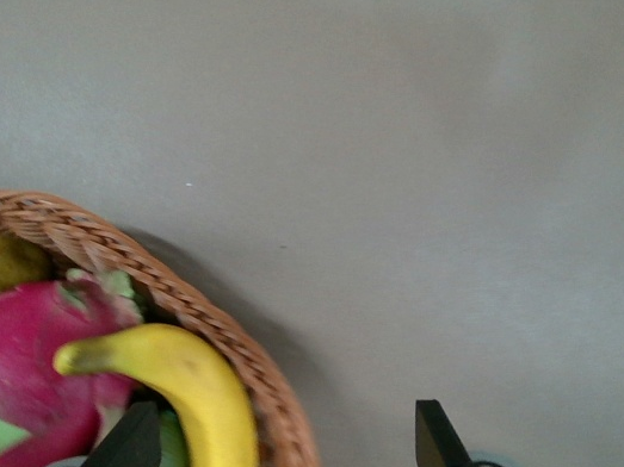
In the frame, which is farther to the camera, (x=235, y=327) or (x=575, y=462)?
(x=575, y=462)

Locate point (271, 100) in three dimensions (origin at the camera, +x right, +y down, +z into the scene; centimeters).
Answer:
(-3.0, -9.9, 34.8)

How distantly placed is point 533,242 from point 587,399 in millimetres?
118

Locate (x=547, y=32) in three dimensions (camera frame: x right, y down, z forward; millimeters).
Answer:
(175, -150, 342)

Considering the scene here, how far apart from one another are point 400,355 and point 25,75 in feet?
1.17

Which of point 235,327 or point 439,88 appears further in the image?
point 439,88

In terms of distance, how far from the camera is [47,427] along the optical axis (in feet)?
0.76

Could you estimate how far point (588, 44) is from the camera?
340mm

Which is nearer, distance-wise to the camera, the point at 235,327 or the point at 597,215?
the point at 235,327

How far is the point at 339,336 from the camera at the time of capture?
1.090ft

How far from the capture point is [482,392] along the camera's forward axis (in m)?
0.32

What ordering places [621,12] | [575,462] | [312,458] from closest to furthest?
[312,458] < [575,462] < [621,12]

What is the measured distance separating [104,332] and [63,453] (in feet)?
0.21

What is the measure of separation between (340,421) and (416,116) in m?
0.23

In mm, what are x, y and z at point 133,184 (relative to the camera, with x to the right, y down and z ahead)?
(-134, -37, 349)

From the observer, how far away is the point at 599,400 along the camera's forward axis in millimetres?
319

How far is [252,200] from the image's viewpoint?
343mm

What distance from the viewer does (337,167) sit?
0.34m

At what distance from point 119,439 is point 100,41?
33.0cm

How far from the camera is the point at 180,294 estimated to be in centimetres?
27.6

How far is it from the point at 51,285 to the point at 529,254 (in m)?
0.31

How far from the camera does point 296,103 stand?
1.139 feet

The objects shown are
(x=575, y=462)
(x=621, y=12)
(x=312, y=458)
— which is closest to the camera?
(x=312, y=458)
